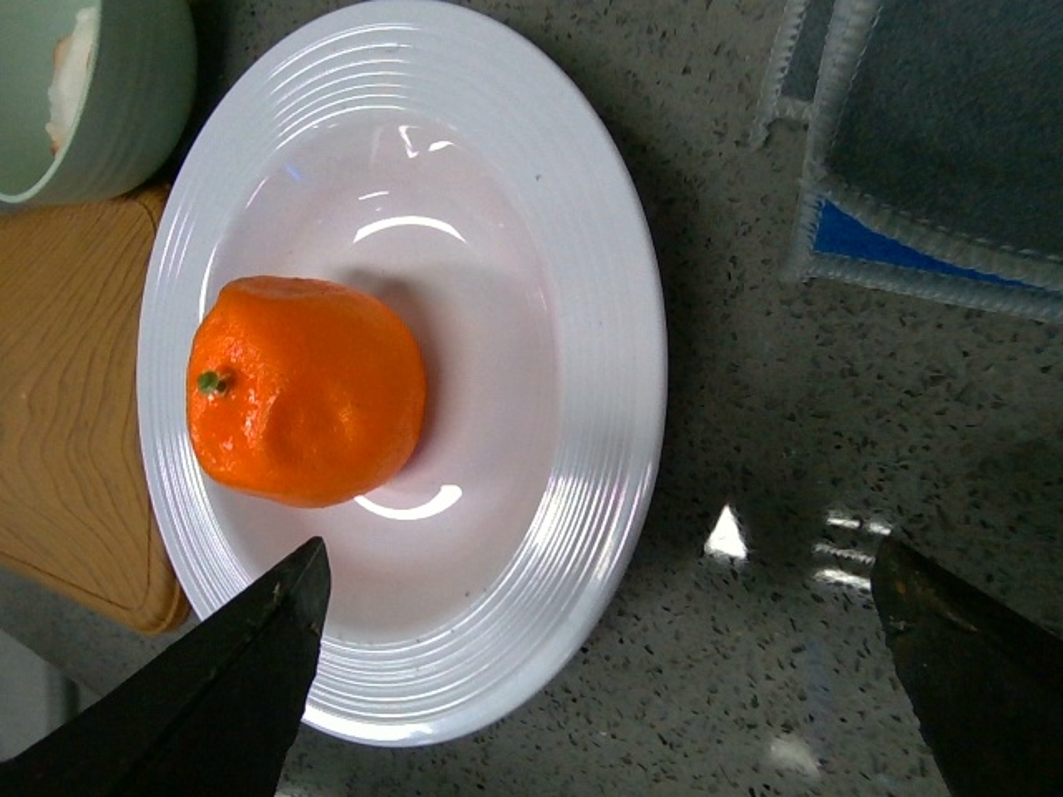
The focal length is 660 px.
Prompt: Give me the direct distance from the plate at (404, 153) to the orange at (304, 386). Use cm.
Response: roughly 7.9 centimeters

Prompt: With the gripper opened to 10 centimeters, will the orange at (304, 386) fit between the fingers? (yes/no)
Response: yes

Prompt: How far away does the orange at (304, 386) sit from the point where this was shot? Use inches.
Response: That's 6.9 inches.

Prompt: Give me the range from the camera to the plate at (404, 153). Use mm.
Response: Somewhere near 200 millimeters.

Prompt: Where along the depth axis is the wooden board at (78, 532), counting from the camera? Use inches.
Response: Estimated at 12.9 inches.

